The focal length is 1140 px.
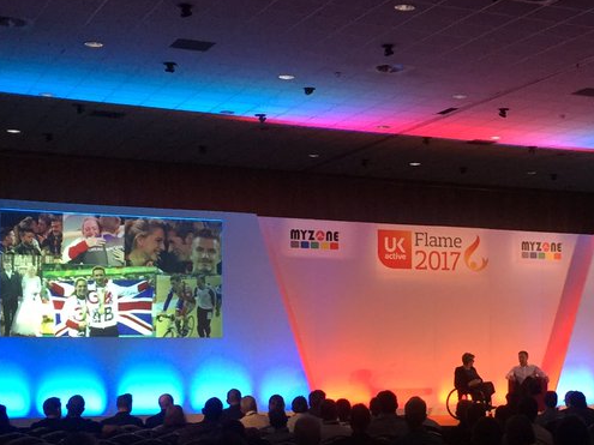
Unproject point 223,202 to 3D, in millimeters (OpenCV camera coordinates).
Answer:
(-1277, -348, 20739)

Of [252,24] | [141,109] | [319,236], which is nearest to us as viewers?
[252,24]

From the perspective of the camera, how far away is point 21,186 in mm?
19562

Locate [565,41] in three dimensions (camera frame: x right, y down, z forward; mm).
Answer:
(2823, -1913, 11900)

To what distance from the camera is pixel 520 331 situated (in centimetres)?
2027

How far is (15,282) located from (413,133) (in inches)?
249

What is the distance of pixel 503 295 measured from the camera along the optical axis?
20.3 m

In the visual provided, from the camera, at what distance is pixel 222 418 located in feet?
34.8

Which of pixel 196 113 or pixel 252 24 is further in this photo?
pixel 196 113

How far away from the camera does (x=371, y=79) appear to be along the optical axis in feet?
45.6

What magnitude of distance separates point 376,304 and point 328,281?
3.10 feet

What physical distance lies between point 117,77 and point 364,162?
683 centimetres

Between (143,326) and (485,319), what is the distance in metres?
6.06

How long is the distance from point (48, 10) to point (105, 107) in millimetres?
4594

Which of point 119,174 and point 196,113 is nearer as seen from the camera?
point 196,113

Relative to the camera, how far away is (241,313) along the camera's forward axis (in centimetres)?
1851

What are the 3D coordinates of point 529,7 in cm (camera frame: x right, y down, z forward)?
(219, -203, 1073)

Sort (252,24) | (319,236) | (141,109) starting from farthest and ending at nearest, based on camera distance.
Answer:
1. (319,236)
2. (141,109)
3. (252,24)

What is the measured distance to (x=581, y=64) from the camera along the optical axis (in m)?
12.8

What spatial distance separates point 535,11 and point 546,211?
1288 cm

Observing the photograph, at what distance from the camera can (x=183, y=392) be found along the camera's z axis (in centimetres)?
1809

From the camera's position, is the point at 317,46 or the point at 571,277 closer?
the point at 317,46

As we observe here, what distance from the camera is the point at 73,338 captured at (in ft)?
57.7
